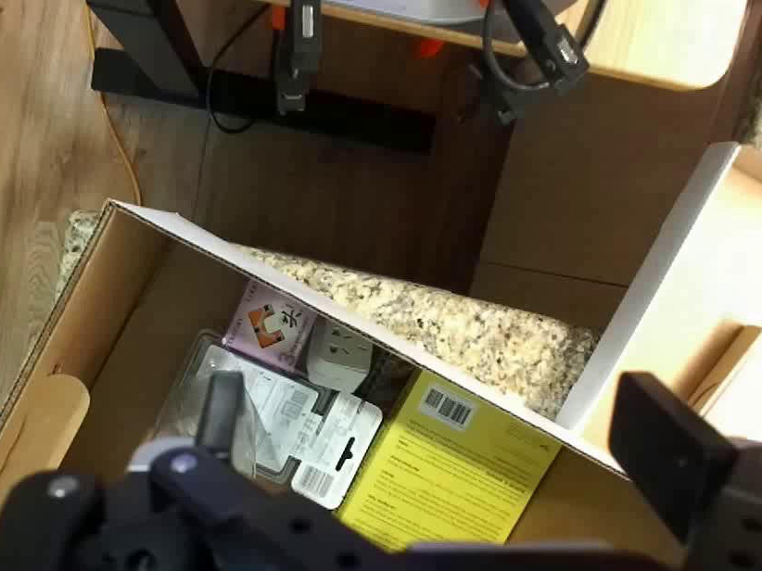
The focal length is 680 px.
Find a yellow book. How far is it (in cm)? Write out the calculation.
Position in the image: (461, 460)
Edges: (375, 441), (516, 519)
Size in pixels = sqrt((516 - 375)^2 + (519 - 441)^2) = 161 px
True size: about 14.3 cm
Depth = focal length * true size / size in pixels = 680 * 14.3 / 161 = 60.4 cm
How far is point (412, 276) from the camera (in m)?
1.48
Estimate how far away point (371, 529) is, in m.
0.59
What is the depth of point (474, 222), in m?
1.46
